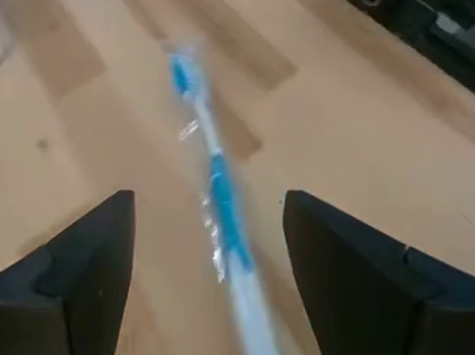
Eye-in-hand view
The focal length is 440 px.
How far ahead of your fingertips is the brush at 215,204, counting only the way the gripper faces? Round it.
4 inches or so.
